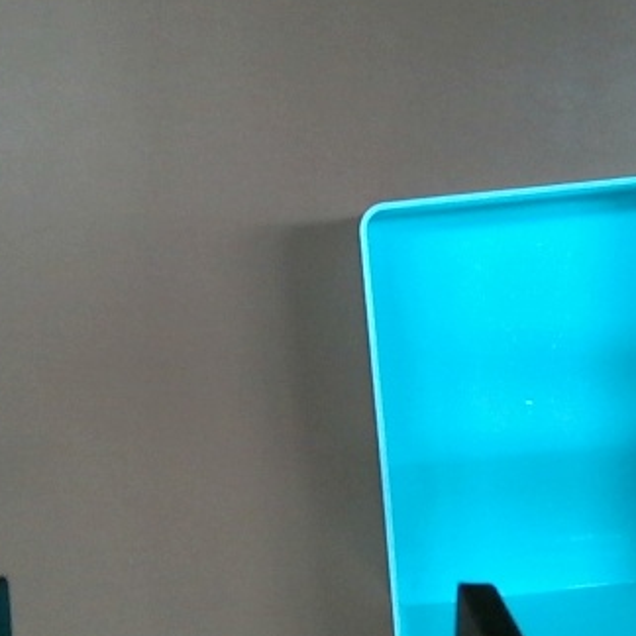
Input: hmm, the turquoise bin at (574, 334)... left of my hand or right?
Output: Right
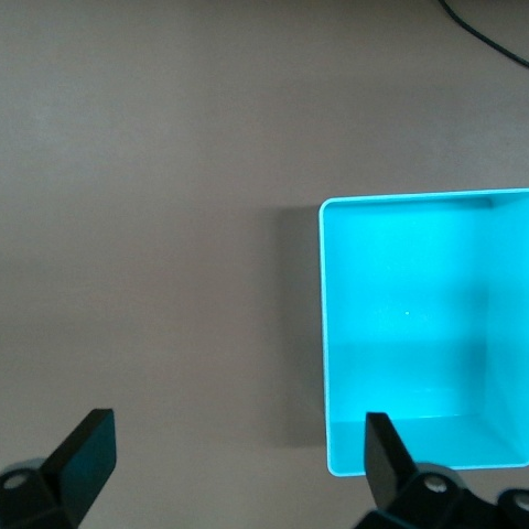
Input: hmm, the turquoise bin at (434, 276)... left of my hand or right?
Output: Right
